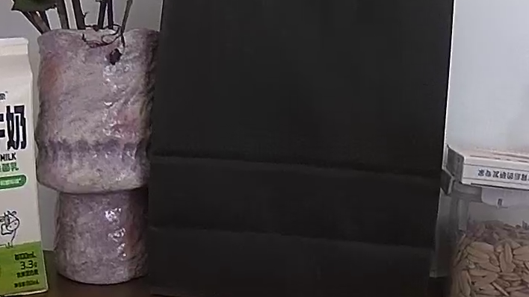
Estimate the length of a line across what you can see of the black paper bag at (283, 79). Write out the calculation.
Real size ≈ 25.1 cm
Endpoints: (156, 69), (446, 92)
Size in the image = sqrt((446 - 156)^2 + (92 - 69)^2) = 291 px
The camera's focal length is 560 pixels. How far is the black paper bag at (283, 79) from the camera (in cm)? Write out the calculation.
Distance from the camera = focal length * real size / size in the image = 560 * 25.1 / 291 = 48.3 cm
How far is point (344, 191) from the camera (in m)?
0.478
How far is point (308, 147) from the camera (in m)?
0.473
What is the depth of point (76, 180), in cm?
46.7
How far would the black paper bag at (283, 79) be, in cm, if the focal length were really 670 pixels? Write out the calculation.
Distance from the camera = focal length * real size / size in the image = 670 * 25.1 / 291 = 57.8 cm
